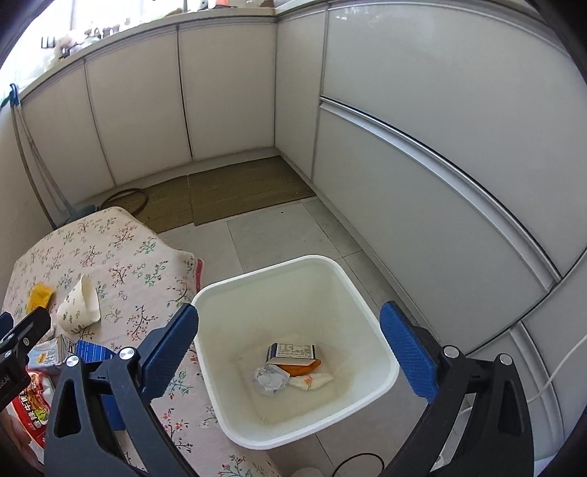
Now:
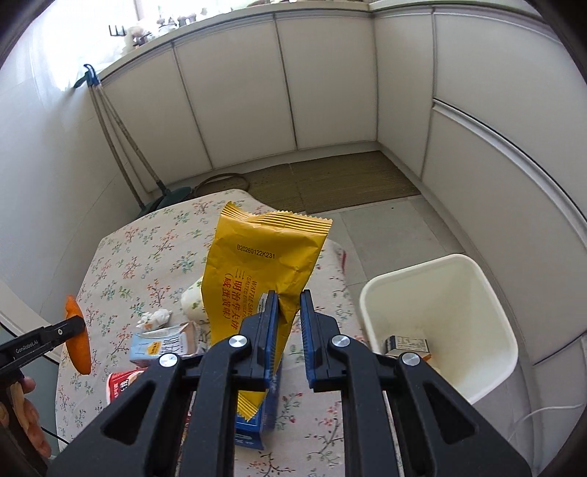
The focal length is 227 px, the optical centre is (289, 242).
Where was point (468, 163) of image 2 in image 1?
[353, 158]
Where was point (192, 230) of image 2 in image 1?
[74, 249]
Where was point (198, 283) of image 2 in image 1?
[67, 297]
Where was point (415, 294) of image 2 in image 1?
[267, 300]
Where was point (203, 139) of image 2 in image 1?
[105, 156]
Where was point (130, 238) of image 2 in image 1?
[33, 259]
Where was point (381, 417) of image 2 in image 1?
on the gripper
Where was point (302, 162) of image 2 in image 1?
[199, 173]
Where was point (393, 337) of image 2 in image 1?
[275, 344]
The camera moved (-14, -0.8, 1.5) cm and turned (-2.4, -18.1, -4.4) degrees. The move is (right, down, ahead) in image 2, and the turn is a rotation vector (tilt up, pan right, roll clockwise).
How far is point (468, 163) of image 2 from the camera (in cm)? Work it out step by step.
Match in image 1: (353, 158)
Lens distortion: too large to triangulate
Estimated depth ≈ 43.9 cm
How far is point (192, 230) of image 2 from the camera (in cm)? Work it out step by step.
Match in image 1: (74, 249)
Lens distortion: too large to triangulate
Estimated depth ≈ 42.7 cm
